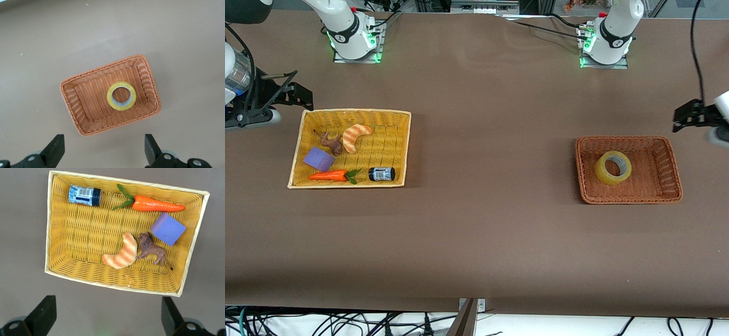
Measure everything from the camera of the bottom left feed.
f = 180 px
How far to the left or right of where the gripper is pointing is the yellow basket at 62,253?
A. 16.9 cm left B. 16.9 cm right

A

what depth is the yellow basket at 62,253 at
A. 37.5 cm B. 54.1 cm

B

